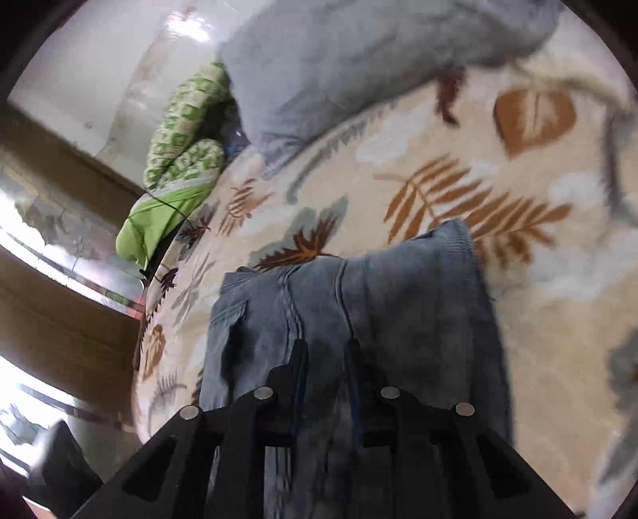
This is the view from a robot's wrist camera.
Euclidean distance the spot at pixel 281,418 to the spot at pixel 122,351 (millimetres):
1107
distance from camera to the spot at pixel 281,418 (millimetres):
70
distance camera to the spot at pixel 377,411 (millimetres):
70
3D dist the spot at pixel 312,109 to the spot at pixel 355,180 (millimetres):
166
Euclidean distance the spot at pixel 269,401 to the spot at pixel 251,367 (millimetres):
77
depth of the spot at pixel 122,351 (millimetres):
747
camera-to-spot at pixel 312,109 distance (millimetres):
310
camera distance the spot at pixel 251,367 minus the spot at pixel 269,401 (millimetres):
70
